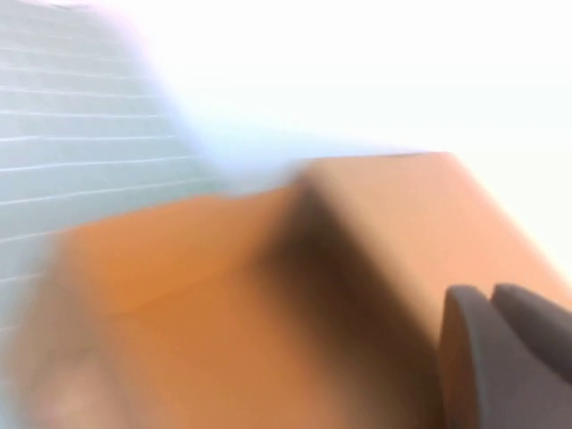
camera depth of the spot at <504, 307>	4.1 in
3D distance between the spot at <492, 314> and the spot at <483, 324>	0.2 in
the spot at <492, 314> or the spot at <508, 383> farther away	The spot at <492, 314>
